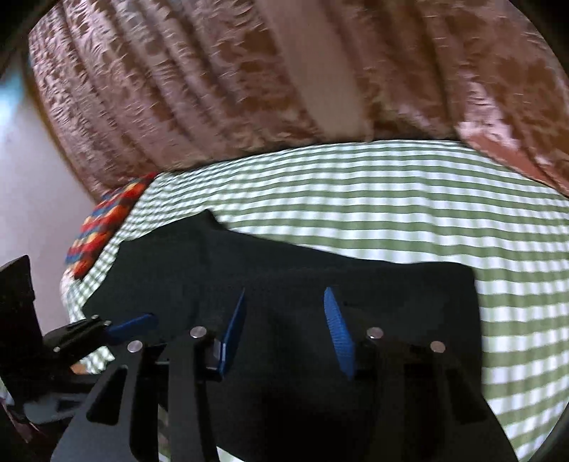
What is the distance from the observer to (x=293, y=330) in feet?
0.48

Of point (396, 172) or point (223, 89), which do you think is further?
point (223, 89)

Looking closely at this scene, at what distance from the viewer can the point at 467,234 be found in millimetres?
168

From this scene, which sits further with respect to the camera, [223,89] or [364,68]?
[223,89]

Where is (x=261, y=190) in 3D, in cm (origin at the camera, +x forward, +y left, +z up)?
(35.6, 4.0, 8.1)

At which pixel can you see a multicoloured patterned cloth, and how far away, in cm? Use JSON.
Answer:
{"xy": [107, 220], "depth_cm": 49.5}

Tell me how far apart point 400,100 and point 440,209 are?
0.21m

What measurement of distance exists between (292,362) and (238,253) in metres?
0.15

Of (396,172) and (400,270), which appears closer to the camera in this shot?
(400,270)

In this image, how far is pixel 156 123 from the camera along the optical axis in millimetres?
428

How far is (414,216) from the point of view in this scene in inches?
8.20

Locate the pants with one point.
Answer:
(356,277)

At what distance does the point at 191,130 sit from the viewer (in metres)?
0.44

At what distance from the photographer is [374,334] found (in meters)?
0.07

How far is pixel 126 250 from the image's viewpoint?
391 mm

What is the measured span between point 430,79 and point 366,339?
1.251ft

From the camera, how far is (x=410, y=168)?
25.9 cm

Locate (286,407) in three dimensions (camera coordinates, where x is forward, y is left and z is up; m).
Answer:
(0.103, -0.001, -0.102)

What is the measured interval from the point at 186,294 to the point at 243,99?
35.2 centimetres
